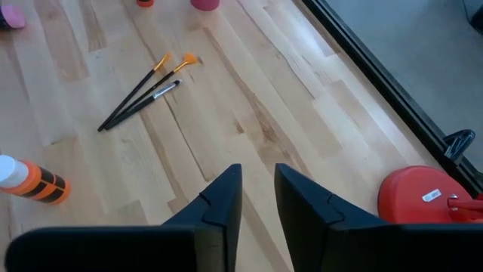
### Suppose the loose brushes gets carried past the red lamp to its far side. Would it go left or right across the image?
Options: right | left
right

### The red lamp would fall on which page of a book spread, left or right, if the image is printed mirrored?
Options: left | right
left

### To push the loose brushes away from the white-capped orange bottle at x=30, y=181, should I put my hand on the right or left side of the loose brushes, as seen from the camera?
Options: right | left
left

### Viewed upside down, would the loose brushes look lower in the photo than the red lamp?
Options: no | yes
yes

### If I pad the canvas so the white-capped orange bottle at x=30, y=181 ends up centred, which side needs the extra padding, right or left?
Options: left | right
left

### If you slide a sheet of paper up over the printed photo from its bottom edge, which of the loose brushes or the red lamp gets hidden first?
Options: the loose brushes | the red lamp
the red lamp

